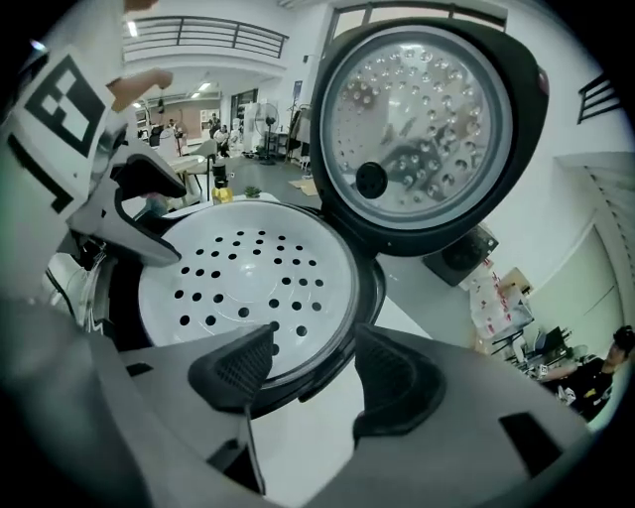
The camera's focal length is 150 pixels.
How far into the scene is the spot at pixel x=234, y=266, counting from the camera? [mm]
149 millimeters
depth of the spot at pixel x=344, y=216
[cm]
21.8 centimeters
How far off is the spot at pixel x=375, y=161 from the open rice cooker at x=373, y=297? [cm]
16.4 centimeters
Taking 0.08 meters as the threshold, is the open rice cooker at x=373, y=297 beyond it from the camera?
yes
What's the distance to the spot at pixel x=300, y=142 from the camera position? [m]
3.291 meters
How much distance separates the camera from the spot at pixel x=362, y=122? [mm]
148 millimeters
